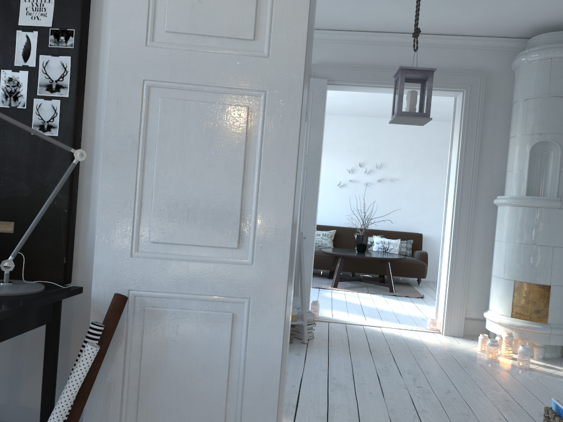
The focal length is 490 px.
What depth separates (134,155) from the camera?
1.66m

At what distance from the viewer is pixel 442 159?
8.51 meters

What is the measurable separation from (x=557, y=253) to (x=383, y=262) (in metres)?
3.80

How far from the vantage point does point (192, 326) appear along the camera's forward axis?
5.53ft

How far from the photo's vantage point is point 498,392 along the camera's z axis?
319 cm

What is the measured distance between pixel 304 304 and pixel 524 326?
1817mm

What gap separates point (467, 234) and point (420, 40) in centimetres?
188

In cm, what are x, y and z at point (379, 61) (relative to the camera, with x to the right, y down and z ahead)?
(94, -152, 470)

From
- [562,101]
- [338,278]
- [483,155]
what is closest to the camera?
[562,101]

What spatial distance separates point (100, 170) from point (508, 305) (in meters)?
3.67

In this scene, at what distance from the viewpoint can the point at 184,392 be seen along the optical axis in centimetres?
169

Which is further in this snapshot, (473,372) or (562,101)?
(562,101)

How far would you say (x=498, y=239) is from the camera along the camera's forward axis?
431 cm

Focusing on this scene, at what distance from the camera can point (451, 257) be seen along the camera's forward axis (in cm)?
462

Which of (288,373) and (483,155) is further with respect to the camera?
(483,155)

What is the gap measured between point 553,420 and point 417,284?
595 cm

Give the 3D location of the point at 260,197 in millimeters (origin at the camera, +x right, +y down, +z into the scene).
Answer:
(-71, -77, 1685)

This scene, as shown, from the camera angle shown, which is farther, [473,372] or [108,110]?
[473,372]

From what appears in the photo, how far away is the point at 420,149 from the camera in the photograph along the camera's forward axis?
28.1 feet

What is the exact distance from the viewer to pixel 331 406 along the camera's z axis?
2747 mm

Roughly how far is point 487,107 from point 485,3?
1.07m

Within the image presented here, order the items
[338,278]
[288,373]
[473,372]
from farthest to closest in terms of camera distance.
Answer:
[338,278]
[473,372]
[288,373]

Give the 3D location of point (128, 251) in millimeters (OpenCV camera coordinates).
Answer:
(-521, 108, 1666)
